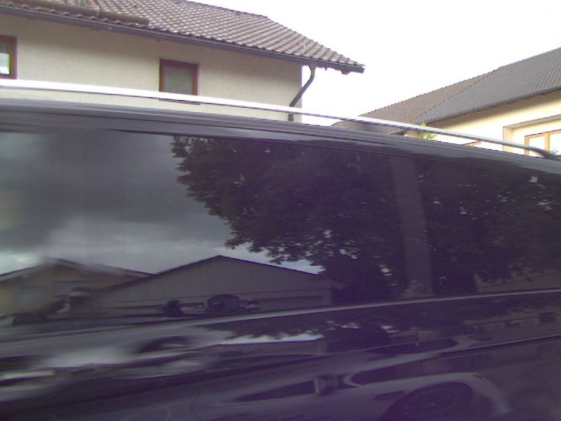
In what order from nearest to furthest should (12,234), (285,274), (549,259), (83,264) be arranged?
(12,234) → (83,264) → (285,274) → (549,259)

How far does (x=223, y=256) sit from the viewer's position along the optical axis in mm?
2212

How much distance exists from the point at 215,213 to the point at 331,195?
58 centimetres

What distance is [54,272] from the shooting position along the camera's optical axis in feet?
5.94

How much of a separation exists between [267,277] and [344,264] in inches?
13.3

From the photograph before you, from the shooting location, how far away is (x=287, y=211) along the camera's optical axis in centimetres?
212

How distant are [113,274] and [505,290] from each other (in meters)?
1.49

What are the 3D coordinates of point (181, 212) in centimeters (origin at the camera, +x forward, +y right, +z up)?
(307, -49, -1)

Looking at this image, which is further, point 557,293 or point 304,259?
point 557,293

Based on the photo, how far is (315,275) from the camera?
2119mm

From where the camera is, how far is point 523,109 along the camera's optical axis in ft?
75.6

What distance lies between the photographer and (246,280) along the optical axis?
220 centimetres

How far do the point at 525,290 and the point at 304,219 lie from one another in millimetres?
954

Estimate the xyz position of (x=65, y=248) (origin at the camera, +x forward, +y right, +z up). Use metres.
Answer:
(1.74, -0.60, -0.10)

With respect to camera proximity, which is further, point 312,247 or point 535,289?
point 535,289

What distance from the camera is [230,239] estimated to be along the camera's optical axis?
2317mm

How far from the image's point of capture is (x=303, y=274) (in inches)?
81.0

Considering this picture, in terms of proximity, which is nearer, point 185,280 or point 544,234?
point 185,280

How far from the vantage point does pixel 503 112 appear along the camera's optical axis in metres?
24.0

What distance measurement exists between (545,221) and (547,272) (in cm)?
24

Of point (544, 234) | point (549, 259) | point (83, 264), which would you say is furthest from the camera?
point (544, 234)

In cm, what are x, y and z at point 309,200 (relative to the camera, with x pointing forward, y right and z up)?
(215, 11, 3)

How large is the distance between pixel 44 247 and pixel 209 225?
30.0 inches
